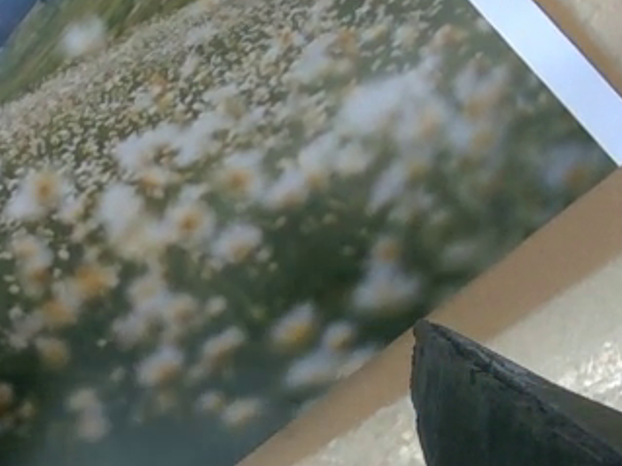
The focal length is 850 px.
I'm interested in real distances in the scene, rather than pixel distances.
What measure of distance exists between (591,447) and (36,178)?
310 mm

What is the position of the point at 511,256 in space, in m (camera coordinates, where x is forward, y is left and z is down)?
(0.343, -0.075, 0.009)

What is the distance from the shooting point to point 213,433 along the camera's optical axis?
0.367 m

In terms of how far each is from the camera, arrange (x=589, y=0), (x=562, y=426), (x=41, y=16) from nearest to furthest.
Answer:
1. (x=562, y=426)
2. (x=589, y=0)
3. (x=41, y=16)

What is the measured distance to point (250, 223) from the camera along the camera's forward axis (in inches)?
13.88

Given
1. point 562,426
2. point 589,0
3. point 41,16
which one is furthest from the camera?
point 41,16

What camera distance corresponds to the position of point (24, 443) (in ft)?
1.242

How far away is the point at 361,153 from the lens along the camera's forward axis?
34.4cm

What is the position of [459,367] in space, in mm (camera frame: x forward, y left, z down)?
(128, -21, 19)

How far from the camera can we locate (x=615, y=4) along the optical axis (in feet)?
1.080

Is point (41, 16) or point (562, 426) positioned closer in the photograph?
point (562, 426)

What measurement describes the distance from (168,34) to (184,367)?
0.142m

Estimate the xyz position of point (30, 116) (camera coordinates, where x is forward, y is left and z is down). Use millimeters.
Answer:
(359, 124, -52)

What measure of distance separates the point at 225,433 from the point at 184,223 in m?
0.092

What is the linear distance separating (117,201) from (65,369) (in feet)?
0.265

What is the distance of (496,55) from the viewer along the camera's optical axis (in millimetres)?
334

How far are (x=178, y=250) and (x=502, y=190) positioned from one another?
0.132m

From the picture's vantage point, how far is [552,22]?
1.084 feet

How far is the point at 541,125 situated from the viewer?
0.335 metres

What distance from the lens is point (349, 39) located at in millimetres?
339

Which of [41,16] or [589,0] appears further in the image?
[41,16]

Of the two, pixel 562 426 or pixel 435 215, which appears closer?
pixel 562 426

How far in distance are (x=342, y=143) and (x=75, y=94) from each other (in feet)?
0.383
